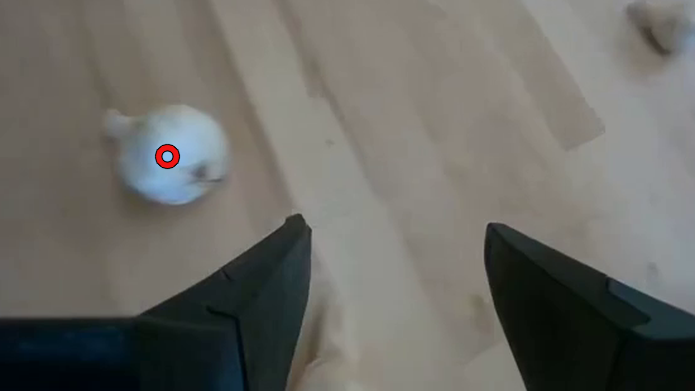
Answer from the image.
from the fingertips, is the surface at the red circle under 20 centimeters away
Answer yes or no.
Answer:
Yes
